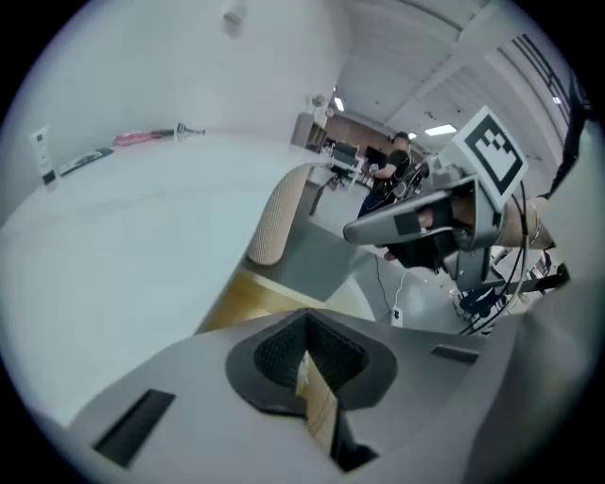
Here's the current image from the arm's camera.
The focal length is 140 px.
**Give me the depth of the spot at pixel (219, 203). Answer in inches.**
5.3 in

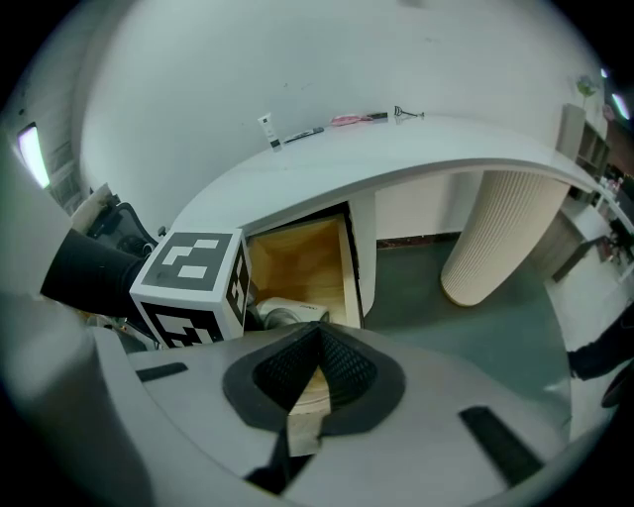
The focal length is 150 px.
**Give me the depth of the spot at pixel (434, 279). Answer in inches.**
27.2 in

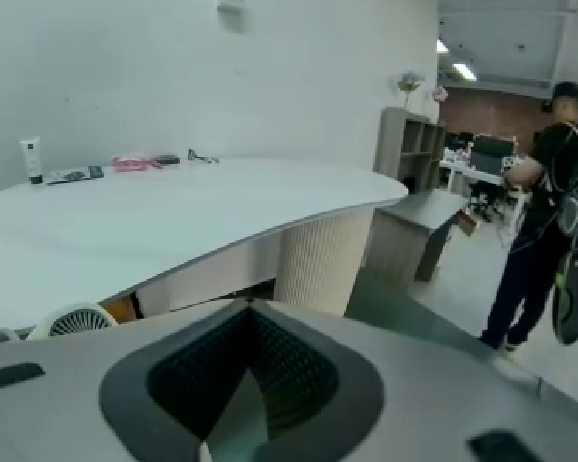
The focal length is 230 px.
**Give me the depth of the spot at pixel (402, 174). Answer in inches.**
63.9 in

